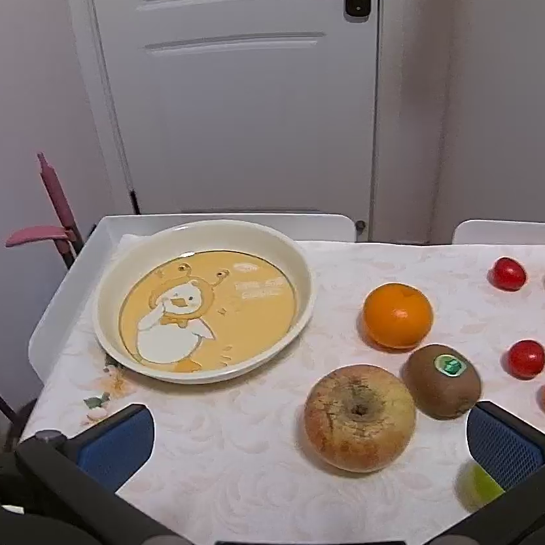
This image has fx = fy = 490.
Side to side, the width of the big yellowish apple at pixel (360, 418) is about seven centimetres.
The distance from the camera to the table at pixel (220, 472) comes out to thirty-two centimetres.
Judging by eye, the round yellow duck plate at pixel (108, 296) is forty-two centimetres from the camera.
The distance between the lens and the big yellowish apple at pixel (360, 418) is twenty-nine centimetres.
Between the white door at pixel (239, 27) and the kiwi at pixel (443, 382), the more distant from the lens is the white door.
